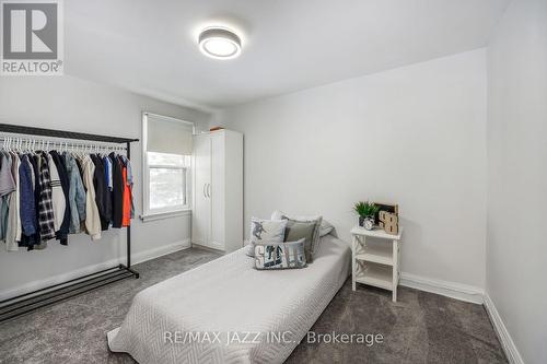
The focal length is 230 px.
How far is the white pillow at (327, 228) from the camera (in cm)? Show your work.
Edges: (323, 219), (323, 236)
Actual size: about 23.0 cm
Apparent size = 236 - 219 = 17 px
Depth = focal length * actual size / apparent size = 230 * 23.0 / 17 = 311.2 cm
